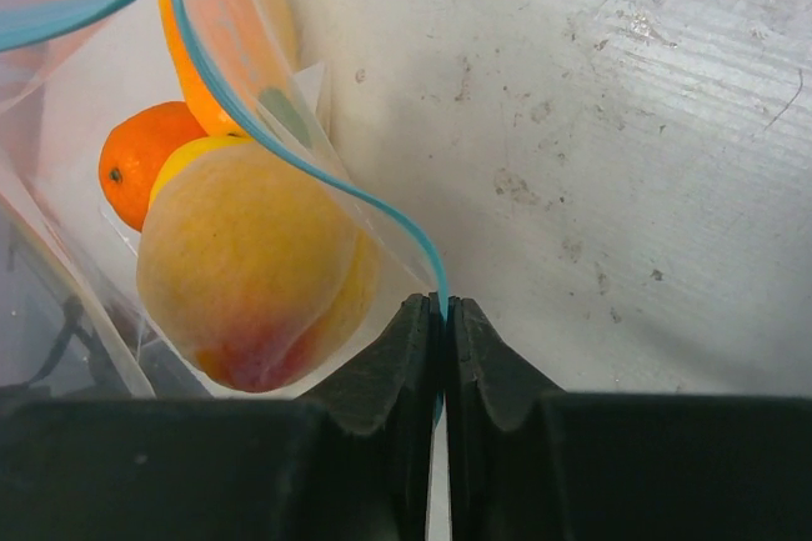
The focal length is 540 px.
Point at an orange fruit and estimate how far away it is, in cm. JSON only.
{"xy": [141, 144], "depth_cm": 26.5}
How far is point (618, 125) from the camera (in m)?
0.197
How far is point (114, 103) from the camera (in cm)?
40.5
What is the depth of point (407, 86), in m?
0.249
